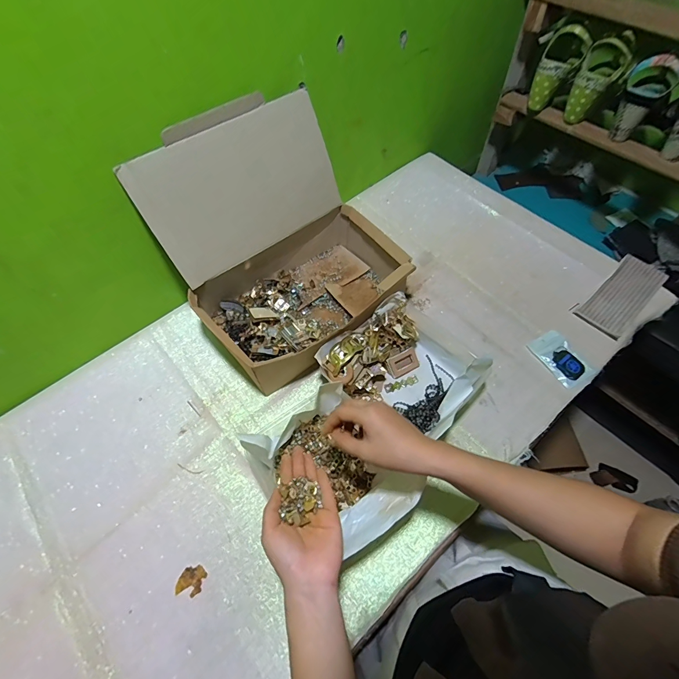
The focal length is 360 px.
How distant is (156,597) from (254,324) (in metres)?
0.40

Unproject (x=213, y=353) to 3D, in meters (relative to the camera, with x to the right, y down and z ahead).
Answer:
(-0.227, 0.026, 0.644)

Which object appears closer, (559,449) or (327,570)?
(327,570)

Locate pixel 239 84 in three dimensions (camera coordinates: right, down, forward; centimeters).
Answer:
(-14.0, -35.8, 50.2)

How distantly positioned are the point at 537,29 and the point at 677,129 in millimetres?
337

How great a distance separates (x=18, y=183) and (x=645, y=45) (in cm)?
104.9

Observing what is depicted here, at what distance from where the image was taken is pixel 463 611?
0.34m

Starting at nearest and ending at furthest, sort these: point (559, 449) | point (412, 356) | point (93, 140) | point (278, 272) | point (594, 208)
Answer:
point (93, 140), point (412, 356), point (278, 272), point (594, 208), point (559, 449)

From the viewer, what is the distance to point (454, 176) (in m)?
0.83

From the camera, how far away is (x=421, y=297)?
27.13 inches

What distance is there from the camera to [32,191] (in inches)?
16.67

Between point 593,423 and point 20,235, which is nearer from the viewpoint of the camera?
point 20,235

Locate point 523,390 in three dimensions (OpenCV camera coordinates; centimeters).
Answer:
(30.4, 8.4, 59.0)

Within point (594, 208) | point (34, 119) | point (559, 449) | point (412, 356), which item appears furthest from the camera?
point (559, 449)

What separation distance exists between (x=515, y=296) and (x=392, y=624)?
0.56 meters

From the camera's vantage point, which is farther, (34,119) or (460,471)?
(34,119)

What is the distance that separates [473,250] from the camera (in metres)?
0.73

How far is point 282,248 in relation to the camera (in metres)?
0.67

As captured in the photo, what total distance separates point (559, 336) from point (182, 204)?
65.5cm

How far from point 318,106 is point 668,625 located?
28.21 inches

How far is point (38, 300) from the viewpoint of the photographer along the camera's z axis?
0.51 metres

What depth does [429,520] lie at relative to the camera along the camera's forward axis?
498 millimetres

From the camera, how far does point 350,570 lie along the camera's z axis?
0.47 meters
